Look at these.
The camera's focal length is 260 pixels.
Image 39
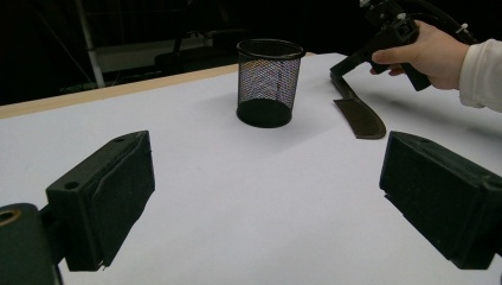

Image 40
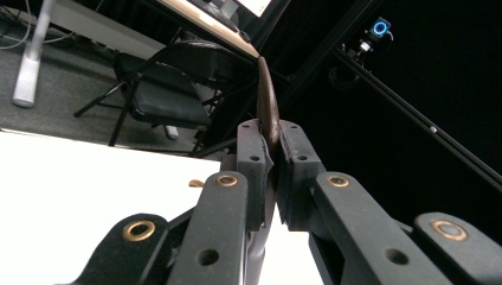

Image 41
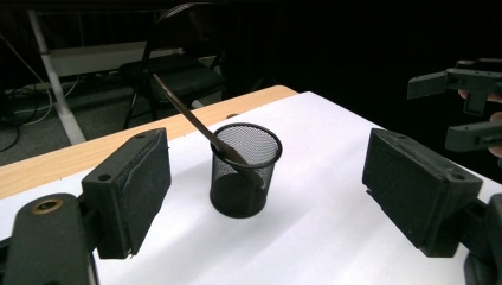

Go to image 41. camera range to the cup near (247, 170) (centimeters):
29.5
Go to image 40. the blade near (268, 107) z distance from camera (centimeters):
10.4
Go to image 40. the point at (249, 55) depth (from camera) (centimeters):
123.2
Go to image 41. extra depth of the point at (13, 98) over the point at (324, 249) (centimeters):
125.4
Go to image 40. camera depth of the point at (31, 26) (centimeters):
144.1
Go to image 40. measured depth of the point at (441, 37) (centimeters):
102.7
